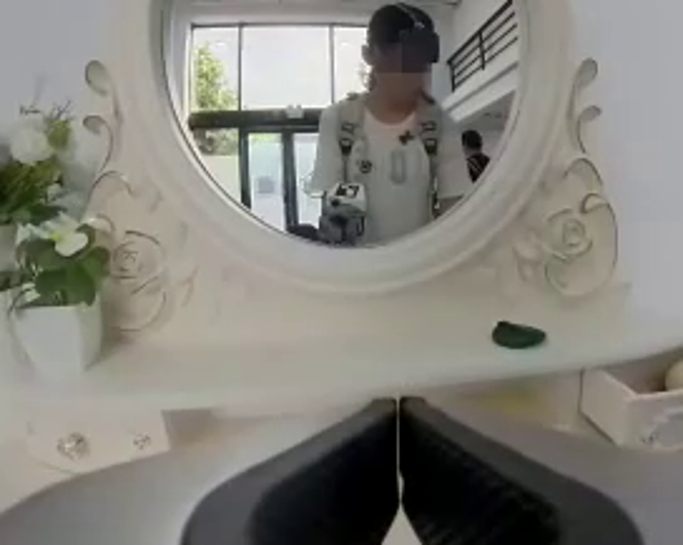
1. Let me check the distance from the spot at (445, 259) to the spot at (601, 327). (in cm) Return JSON.
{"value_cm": 19.9}
2. Please determine how far apart the spot at (453, 352) and the spot at (613, 370) are. (in cm) Return JSON.
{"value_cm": 16.0}
3. what depth is the spot at (104, 189) at
(in cm) Return JSON.
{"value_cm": 39.2}
4. What distance is the spot at (664, 307) from the camera at in cm? Return JSON.
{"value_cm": 46.1}
5. depth of the spot at (566, 8)
(in cm) Return JSON.
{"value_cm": 35.4}
6. Relative to the camera, is the spot at (445, 259) farther off than the spot at (613, 370)? Return JSON.
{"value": true}
7. Find the distance between the spot at (601, 327) and the camera. (in cm) Return JSON.
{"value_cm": 37.7}
8. i need the depth for the spot at (453, 352)
(in cm) Return JSON.
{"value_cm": 36.3}
